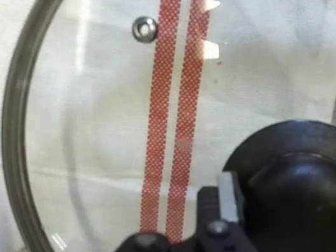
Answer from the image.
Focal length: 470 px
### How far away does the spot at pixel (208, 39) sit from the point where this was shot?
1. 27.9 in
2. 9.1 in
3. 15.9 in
2

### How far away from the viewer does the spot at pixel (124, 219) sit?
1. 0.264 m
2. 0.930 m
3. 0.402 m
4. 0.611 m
1

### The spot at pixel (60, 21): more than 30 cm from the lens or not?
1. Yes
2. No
2

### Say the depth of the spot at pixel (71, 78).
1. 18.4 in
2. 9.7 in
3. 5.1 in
2

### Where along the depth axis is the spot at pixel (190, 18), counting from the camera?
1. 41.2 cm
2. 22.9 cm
2

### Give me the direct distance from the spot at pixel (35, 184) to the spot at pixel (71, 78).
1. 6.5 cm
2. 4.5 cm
1

